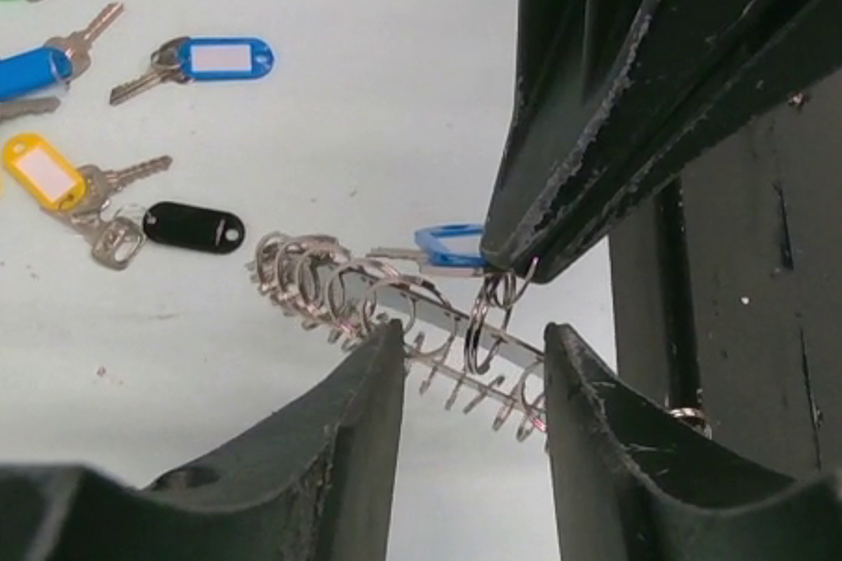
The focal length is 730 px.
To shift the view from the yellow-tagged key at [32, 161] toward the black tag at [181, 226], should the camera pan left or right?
right
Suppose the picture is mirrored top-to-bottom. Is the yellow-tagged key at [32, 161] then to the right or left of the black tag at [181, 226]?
left
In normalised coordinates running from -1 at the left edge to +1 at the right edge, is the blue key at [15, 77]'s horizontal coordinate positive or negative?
negative
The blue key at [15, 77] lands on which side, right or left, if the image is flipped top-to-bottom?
left
